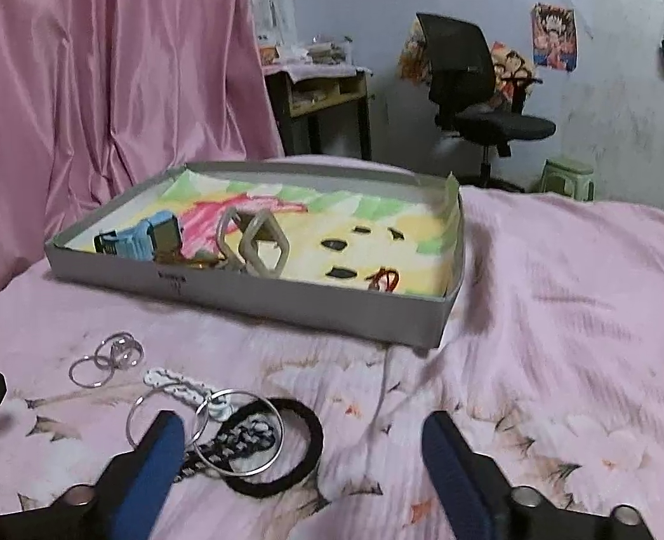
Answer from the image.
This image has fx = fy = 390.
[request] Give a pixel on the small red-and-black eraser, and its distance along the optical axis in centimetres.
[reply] Can't see any small red-and-black eraser.
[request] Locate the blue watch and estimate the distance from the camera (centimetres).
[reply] (145, 239), 28.1 cm
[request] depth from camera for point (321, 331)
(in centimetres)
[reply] 23.9 cm.
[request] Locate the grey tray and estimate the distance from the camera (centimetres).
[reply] (297, 303), 23.3 cm
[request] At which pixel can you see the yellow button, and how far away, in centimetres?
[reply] Not in the image.
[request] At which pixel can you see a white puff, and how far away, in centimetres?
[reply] Not in view.
